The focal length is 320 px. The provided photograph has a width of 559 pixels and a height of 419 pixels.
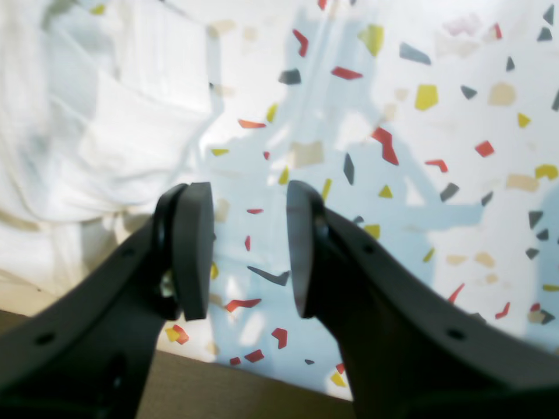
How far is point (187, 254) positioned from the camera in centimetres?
8.4

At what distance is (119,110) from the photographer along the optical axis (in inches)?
4.54

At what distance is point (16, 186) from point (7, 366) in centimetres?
8.8

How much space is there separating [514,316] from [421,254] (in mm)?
69

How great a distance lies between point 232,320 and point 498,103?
17.8 centimetres

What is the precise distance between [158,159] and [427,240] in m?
0.146

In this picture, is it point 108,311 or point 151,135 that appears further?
point 151,135

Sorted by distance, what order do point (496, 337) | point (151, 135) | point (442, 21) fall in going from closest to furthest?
point (496, 337) → point (151, 135) → point (442, 21)

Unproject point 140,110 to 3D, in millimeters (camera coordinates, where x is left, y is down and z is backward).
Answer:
(54, -38, -118)

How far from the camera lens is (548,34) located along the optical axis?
6.26 inches

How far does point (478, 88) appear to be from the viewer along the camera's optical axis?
0.166m

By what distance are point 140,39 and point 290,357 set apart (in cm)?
18.0

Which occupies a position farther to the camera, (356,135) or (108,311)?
(356,135)

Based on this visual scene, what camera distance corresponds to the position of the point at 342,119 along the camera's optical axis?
0.160 metres

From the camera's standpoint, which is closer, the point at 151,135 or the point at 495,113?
the point at 151,135

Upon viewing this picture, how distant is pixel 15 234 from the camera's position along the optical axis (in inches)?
5.32

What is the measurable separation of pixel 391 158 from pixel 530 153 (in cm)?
7.2

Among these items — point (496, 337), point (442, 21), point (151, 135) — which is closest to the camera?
point (496, 337)

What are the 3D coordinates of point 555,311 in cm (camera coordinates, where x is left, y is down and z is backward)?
(-15.7, 5.8, -19.8)

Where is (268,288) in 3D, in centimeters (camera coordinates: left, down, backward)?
(0.7, 4.5, -17.9)

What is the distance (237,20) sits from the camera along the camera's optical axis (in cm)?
14.2

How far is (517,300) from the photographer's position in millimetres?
196

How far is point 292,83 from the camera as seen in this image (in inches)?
6.00
